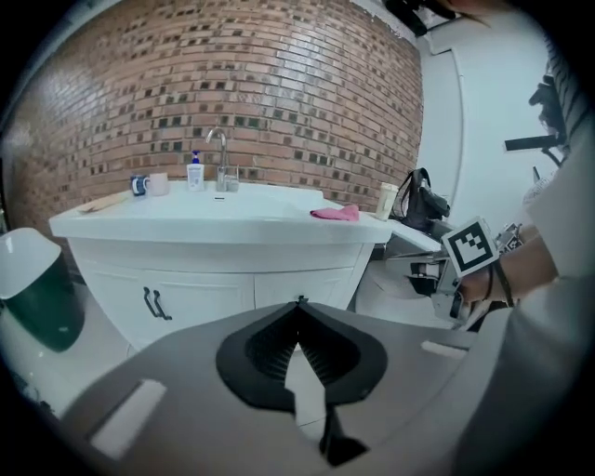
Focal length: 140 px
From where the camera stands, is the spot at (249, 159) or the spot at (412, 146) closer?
The spot at (249, 159).
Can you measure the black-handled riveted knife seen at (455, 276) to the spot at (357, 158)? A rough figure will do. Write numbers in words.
Not found.
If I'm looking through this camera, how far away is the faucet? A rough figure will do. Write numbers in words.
Fifty-five centimetres.
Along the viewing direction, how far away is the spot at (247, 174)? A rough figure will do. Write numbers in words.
Sixty-four centimetres.
